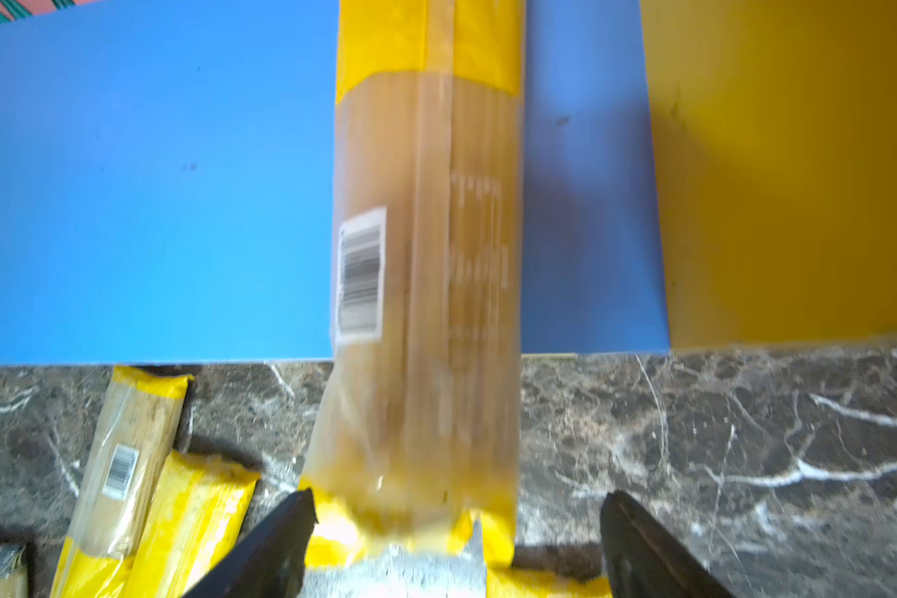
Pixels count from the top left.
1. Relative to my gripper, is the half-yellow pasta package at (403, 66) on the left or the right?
left
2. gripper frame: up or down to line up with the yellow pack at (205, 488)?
down
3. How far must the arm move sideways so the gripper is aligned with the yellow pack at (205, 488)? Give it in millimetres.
206 to the left
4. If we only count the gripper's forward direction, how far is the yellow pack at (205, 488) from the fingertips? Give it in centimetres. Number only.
12.7
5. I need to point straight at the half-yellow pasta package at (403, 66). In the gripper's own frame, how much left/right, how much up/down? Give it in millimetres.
18 to the left and 104 up
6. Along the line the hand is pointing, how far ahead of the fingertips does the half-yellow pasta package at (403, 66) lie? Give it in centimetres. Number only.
7.1
